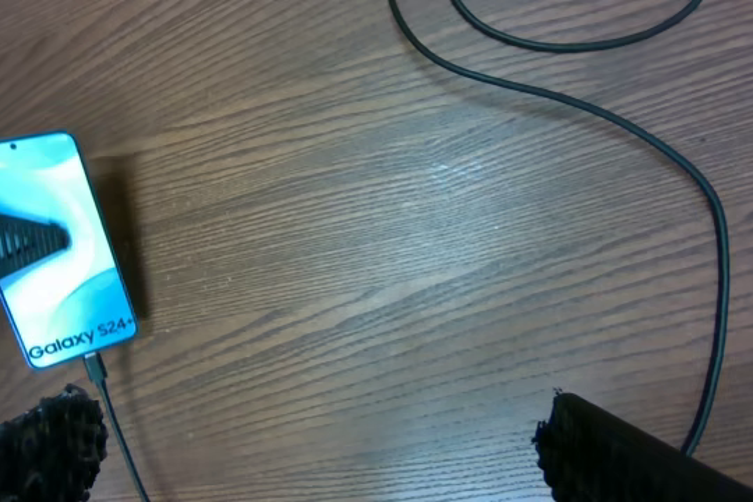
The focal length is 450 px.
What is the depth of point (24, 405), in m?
0.398
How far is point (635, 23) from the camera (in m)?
0.280
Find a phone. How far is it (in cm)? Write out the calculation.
Pixel: (20, 175)
Edges: (7, 140), (81, 355)
Apparent size = √((81 - 7)² + (355 - 140)²) = 227 px
Actual size ≈ 15.2 cm
Distance from the camera = focal length × actual size / apparent size = 450 × 15.2 / 227 = 30.1 cm
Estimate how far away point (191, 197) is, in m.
0.359
